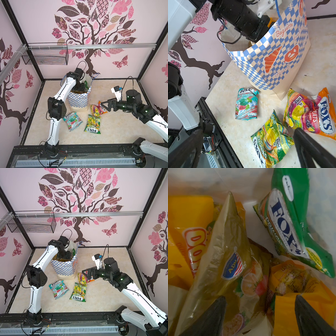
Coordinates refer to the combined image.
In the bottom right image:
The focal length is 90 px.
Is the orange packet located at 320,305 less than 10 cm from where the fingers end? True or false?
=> true
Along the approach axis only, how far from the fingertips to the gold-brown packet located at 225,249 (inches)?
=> 1.0 in along the approach axis.
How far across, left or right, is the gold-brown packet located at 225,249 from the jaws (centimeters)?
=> Estimate: 3.5 cm to the left.
